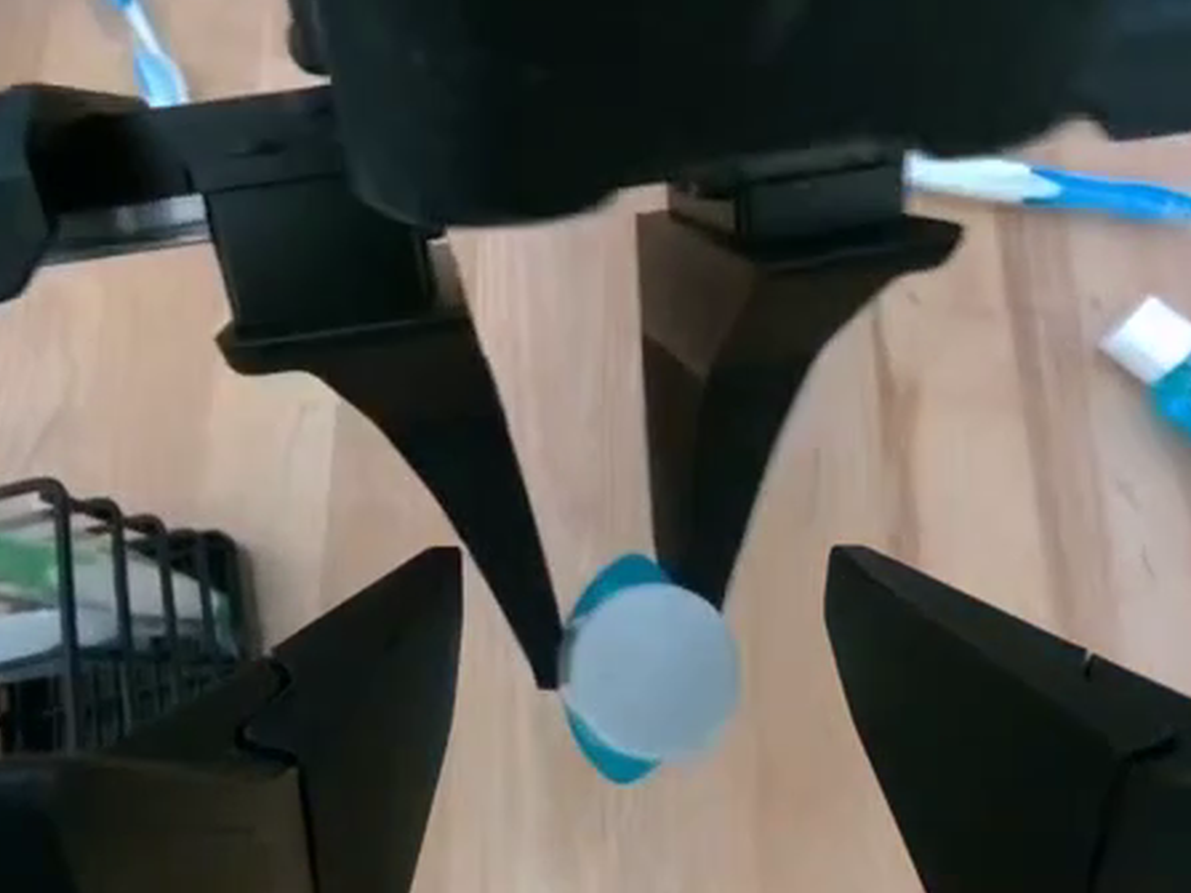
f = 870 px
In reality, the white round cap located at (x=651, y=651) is 0.022 m wide.
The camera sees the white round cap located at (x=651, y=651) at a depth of 0.110 m.
